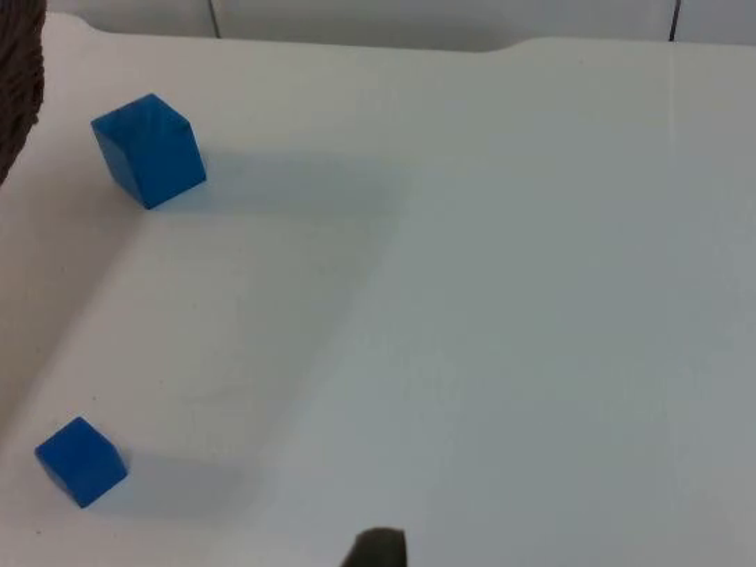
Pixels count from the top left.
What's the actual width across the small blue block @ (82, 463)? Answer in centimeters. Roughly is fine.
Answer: Approximately 3 centimeters
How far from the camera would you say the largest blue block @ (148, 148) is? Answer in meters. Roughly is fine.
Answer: Approximately 0.57 meters
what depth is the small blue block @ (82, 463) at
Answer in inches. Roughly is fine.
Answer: Approximately 17 inches
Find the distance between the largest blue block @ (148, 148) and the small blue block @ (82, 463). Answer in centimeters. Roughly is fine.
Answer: Approximately 24 centimeters
